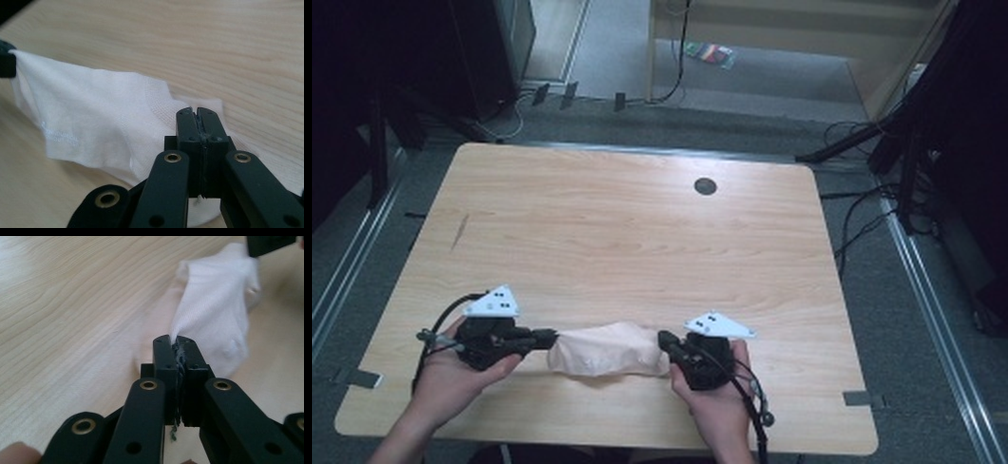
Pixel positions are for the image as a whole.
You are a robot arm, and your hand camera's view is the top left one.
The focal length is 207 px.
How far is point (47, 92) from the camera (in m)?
0.148
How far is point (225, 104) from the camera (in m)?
0.173
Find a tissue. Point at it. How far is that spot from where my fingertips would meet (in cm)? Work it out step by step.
Where the fingertips would meet: pixel (194, 125), depth: about 11.2 cm
Tissue: pixel (95, 128), depth: about 13.9 cm
Forward = object depth - fingertip depth = 13.9 - 11.2 = 2.7 cm
Right of the fingertips: about -6.5 cm
Down from the fingertips: about 0.4 cm
Distance = sqrt(forward^2 + right^2 + down^2) = sqrt(2.7^2 + (-6.5)^2 + 0.4^2) = 7.0 cm
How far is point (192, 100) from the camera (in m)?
0.184
